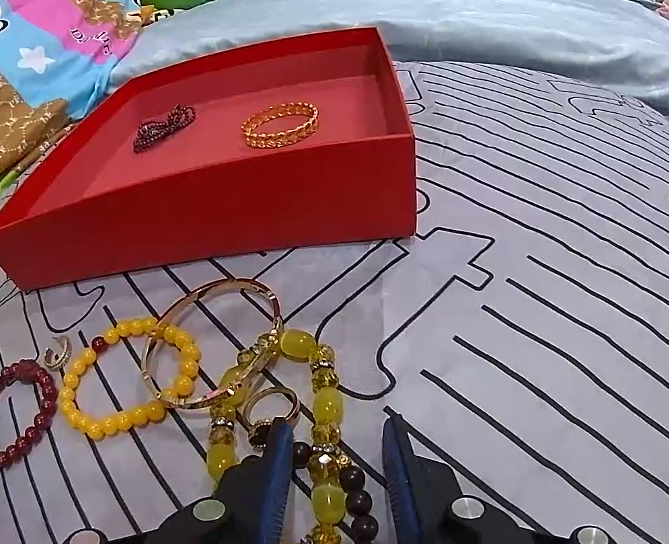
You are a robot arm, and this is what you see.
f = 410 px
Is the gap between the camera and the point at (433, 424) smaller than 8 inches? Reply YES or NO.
YES
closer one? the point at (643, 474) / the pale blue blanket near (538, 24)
point at (643, 474)
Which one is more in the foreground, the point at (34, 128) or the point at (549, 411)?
point at (549, 411)
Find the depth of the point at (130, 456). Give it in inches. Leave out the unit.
5.2
